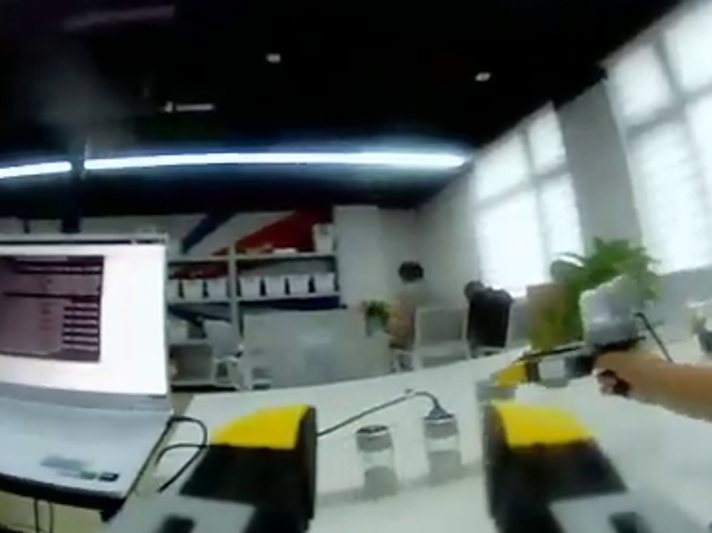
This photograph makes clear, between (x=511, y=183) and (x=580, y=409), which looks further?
(x=511, y=183)

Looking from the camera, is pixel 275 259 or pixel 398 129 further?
pixel 275 259

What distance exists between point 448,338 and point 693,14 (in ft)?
9.722

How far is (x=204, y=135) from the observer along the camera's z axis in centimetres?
381.0

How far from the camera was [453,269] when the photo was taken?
527.9cm

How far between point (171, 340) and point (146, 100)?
507.1 centimetres

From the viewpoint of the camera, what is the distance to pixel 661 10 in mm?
1797

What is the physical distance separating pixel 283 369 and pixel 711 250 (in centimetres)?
261.1

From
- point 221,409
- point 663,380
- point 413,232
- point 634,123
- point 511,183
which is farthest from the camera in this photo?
point 413,232

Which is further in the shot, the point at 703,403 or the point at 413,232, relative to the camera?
the point at 413,232

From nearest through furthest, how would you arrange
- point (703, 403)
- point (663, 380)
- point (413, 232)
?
point (703, 403)
point (663, 380)
point (413, 232)

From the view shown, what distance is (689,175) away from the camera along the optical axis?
1.922 meters

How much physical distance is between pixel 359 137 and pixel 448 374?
338.7 centimetres

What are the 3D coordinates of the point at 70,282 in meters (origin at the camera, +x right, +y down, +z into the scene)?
(-0.419, 0.034, 0.477)

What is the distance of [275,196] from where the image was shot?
560.4cm

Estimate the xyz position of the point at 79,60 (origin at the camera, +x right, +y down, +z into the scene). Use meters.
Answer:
(-0.413, -0.279, 0.422)

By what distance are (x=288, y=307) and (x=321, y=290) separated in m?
0.499

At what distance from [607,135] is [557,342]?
234.8 cm

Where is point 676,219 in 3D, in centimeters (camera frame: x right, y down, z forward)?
(216.4, -27.4, 207.9)

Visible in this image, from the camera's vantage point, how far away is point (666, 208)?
214.9 cm

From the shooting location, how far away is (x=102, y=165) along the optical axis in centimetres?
335.0

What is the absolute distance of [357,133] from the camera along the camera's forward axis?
406.2cm

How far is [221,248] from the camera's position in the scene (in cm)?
536.2
